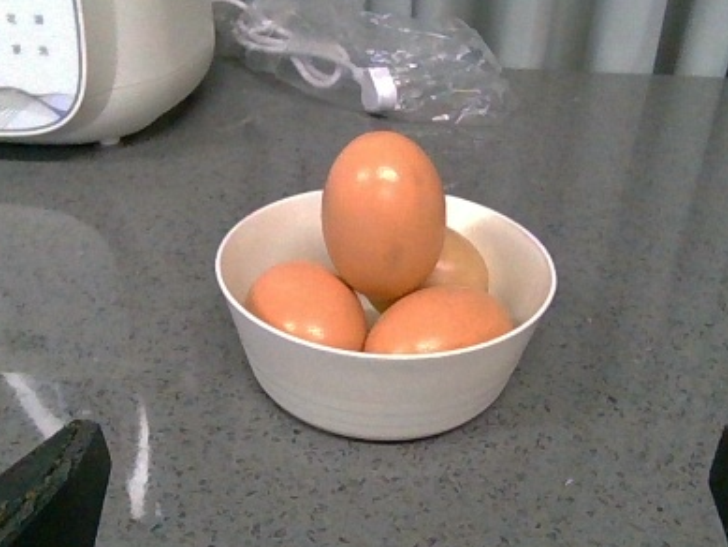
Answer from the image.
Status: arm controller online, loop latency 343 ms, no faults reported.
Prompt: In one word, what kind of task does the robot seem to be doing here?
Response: Grasping

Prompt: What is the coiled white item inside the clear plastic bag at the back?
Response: A white cable

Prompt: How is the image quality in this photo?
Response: The photo is well lit but somewhat grainy.

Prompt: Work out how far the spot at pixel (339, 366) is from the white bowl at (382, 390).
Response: 0.017 metres

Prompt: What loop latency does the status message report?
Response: 343 ms

